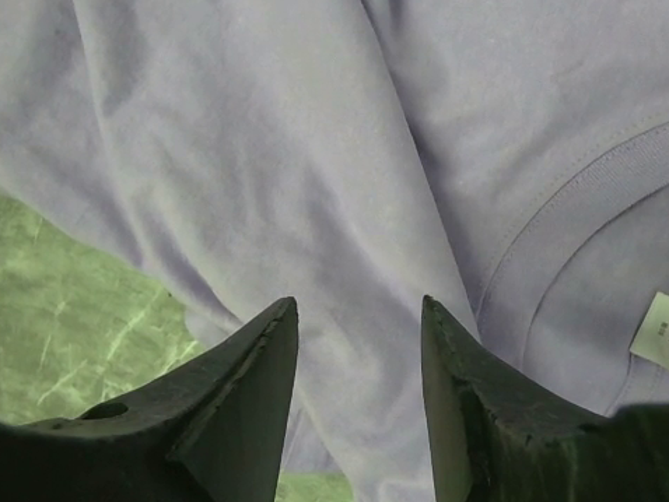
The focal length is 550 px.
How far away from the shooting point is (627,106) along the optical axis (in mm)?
180

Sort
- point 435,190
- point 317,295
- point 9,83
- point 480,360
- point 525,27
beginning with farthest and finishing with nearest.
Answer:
point 9,83 > point 317,295 > point 435,190 > point 525,27 > point 480,360

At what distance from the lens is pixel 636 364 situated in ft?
0.65

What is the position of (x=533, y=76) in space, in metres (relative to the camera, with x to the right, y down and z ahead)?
(0.070, -0.062, 0.188)

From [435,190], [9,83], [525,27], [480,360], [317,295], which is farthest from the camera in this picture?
[9,83]

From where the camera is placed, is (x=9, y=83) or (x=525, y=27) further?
(x=9, y=83)

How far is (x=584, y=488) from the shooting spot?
3.9 centimetres

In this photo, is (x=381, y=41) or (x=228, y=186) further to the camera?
(x=228, y=186)

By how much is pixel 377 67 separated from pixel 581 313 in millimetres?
121

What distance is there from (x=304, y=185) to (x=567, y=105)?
106 millimetres

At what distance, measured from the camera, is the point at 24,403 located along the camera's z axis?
0.33 metres

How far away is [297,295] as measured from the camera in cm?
24.4

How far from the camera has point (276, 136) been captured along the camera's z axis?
228 millimetres

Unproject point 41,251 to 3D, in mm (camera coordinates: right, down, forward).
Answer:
(-150, 0, 293)

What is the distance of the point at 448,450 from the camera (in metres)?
0.09

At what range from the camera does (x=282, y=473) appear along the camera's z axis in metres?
0.28

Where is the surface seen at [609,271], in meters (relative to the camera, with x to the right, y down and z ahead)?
(0.101, 0.008, 0.195)

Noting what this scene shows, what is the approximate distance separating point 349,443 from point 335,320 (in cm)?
5.4

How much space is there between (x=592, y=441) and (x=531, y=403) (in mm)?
42

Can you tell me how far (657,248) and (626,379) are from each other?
0.05 metres

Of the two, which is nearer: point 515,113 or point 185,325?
point 515,113

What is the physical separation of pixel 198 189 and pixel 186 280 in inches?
1.76

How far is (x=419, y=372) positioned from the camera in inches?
9.03
